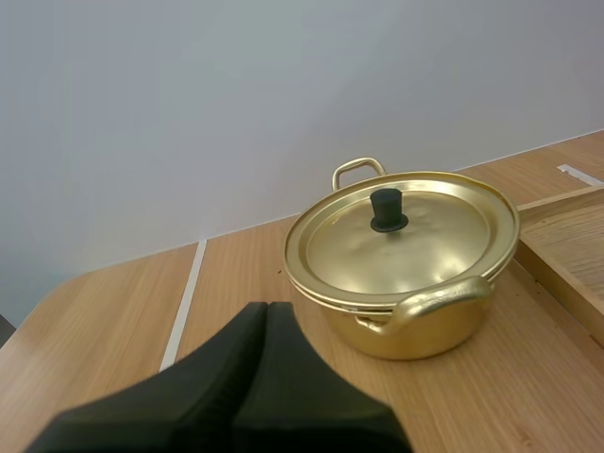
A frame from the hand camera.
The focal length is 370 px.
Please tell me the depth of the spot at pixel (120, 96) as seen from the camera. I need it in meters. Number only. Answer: 0.389
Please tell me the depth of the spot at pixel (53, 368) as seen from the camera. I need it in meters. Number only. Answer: 0.345
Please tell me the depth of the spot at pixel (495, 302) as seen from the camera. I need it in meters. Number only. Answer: 0.279
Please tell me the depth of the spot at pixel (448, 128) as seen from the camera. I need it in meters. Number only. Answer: 0.446
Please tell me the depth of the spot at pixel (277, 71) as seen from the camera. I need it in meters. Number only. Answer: 0.392
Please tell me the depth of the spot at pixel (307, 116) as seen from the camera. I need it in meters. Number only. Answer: 0.420
